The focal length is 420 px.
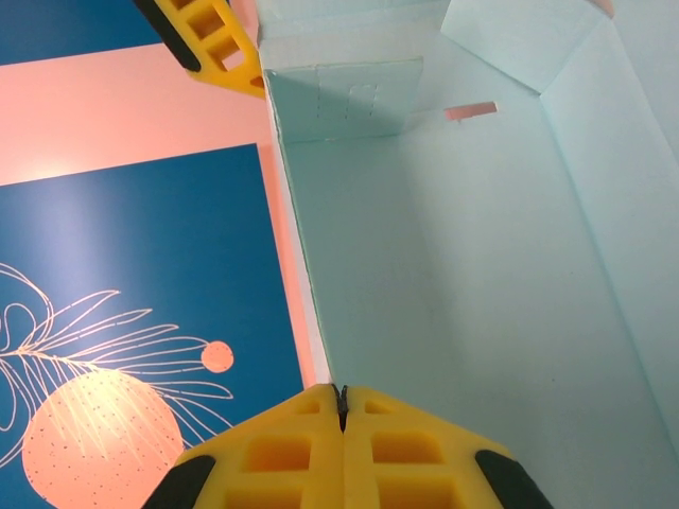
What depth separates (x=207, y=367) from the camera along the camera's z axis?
468mm

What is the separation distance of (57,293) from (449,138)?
0.470 metres

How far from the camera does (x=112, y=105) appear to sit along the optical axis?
1.471 feet

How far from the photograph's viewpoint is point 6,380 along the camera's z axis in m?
0.450

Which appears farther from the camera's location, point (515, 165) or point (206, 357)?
point (206, 357)

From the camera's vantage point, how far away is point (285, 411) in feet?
0.255

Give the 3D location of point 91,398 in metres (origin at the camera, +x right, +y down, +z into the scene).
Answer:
(-0.275, 0.160, 0.458)

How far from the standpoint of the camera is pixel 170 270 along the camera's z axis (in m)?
0.461

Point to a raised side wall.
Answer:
(340, 101)

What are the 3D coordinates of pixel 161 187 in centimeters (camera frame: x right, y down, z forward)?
(-19.6, -7.3, 45.7)

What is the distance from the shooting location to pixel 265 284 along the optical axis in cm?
47.1

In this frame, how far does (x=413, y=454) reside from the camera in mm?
72

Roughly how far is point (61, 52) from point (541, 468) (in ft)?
1.817

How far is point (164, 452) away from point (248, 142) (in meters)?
0.360

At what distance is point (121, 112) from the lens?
0.450 meters

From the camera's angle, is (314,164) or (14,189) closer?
(314,164)

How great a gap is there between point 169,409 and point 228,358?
8.7cm
